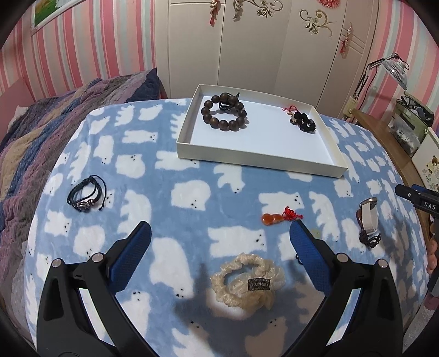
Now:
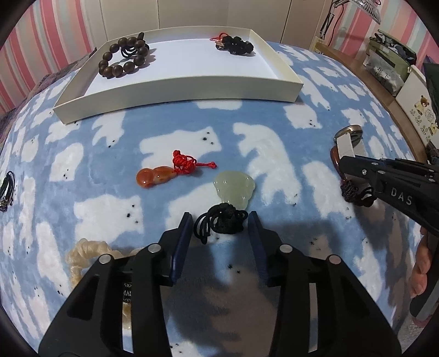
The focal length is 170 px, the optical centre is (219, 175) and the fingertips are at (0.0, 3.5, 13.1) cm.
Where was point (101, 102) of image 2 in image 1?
[222, 155]
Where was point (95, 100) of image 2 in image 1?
[218, 152]
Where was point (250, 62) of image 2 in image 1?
[314, 141]
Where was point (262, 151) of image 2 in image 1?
[323, 211]
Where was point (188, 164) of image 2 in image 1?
[292, 214]
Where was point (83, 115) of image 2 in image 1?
[202, 158]
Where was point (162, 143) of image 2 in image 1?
[272, 198]
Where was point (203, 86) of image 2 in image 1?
[294, 164]
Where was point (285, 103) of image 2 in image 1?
[334, 178]
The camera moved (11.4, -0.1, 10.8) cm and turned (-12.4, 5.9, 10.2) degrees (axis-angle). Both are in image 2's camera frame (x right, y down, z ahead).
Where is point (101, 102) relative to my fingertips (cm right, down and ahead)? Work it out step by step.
Same point in image 1: (222, 155)
Lens distortion: too large to triangulate
Estimated depth ≈ 15.2 cm
Right of the camera ≈ -14.1 cm
Down from the camera ≈ -8.7 cm
Offset = (right, down, depth) − fingertips = (-14.1, -8.7, 15.2) − (0.0, 3.5, 13.1) = (-14.1, -12.2, 2.1) cm
Between the fingers? no
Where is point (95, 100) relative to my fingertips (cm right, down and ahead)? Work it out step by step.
Same point in image 1: (218, 152)
Lens distortion: too large to triangulate
Estimated depth ≈ 14.7 cm
Right of the camera ≈ -14.8 cm
Down from the camera ≈ -8.8 cm
Offset = (right, down, depth) − fingertips = (-14.8, -8.8, 14.7) − (0.0, 3.5, 13.1) = (-14.8, -12.3, 1.6) cm
Between the fingers? no
